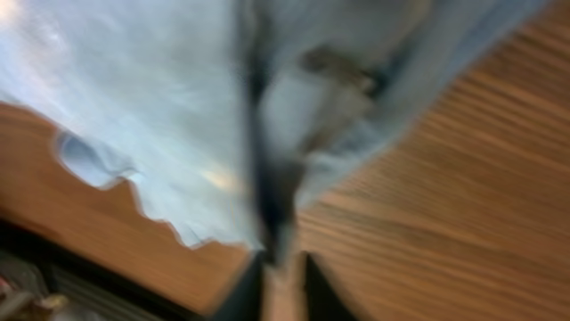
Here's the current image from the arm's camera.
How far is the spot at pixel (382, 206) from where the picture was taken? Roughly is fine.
16 cm
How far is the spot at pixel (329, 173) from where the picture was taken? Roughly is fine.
15 cm
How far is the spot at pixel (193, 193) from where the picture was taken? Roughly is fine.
19 cm
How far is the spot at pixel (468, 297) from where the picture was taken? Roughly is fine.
17 cm
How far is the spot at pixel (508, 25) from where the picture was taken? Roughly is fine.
10 cm
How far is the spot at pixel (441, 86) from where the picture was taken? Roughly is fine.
12 cm
